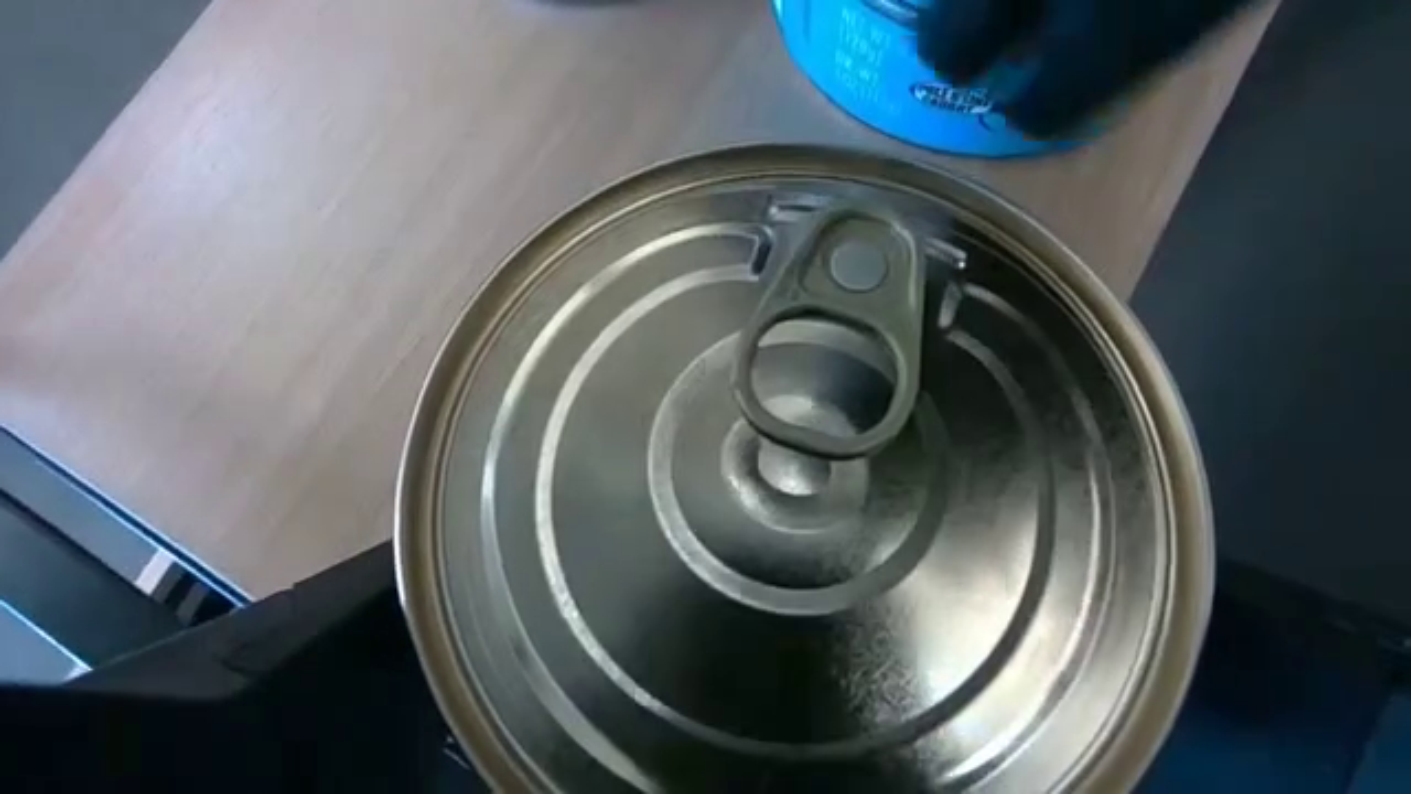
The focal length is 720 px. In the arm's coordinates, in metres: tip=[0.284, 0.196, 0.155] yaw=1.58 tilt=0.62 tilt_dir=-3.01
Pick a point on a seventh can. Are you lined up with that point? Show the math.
Seventh can: at (805, 477)
Where the gripper would land if it went straight down: (777, 528)
Offset right in the picture ≈ 0.003 m
Offset up in the picture ≈ 0.003 m
Picture right, in the arm's axes = (cos(yaw), sin(yaw)) = (cos(1.58), sin(1.58)) = (-0.009, 1.000)
Picture up, in the arm's axes = (-sin(yaw), cos(yaw)) = (-1.000, -0.009)
Move = offset right × picture right + offset up × picture up = 0.003 × (-0.009, 1.000) + 0.003 × (-1.000, -0.009) = (-0.003, 0.003) m
Goal = tip + move = (0.284, 0.196) + (-0.003, 0.003) = (0.281, 0.199) m
Distance to move = √((-0.003)² + 0.003²) = 0.004 m
Lined up (within 0.02 m)? 0.004 < 0.02, so yes
